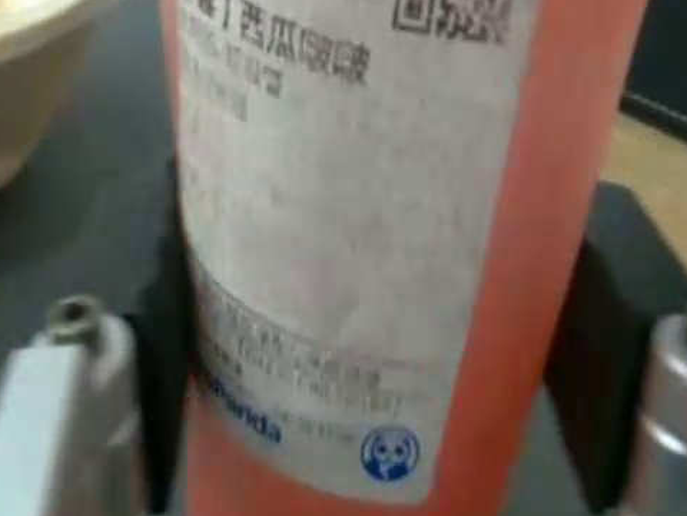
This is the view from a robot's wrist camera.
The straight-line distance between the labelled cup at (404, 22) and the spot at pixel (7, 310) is 21 cm.
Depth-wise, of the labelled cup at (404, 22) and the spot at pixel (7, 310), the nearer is the labelled cup at (404, 22).
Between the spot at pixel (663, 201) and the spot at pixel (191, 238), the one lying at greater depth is the spot at pixel (663, 201).
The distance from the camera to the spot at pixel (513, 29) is 7 cm.
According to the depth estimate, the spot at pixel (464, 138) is 7 cm from the camera.
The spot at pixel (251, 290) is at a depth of 8 cm.
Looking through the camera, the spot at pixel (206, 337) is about 9 cm away.
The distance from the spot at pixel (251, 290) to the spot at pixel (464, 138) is 3 cm.
